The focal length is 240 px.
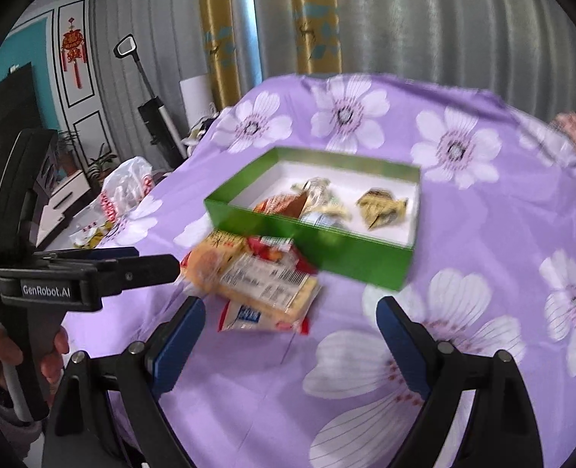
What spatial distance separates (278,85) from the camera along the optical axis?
0.623 meters

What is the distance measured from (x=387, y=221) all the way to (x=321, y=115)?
1.279 ft

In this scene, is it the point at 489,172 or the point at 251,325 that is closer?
the point at 251,325

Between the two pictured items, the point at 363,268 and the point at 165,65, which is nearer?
the point at 363,268

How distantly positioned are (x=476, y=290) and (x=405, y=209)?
0.511 ft

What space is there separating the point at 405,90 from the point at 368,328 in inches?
21.91

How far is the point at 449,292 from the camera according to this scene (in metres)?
0.224

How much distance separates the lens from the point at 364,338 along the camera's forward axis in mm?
206

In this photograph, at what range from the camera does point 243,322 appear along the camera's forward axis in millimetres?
223

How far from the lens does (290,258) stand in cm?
25.5

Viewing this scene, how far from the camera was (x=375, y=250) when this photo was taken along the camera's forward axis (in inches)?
8.59

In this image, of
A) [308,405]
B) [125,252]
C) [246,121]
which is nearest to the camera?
[308,405]

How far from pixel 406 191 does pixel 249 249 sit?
27.4cm

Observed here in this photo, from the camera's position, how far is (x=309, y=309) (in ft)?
0.798

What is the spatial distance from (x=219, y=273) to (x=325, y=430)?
0.200 meters

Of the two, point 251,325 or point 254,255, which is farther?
point 254,255

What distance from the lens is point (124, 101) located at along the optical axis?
1397 millimetres

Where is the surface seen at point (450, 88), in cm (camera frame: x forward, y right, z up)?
(36.2, 36.9, 33.6)

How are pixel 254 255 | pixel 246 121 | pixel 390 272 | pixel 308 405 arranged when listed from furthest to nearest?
pixel 246 121
pixel 254 255
pixel 390 272
pixel 308 405

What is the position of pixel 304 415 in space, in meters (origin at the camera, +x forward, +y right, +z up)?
(0.154, 0.013, -0.153)

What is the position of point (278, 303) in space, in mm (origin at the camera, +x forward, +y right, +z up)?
(219, -9, -67)

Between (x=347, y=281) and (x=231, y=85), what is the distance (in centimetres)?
123.8

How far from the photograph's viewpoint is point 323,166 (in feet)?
1.346
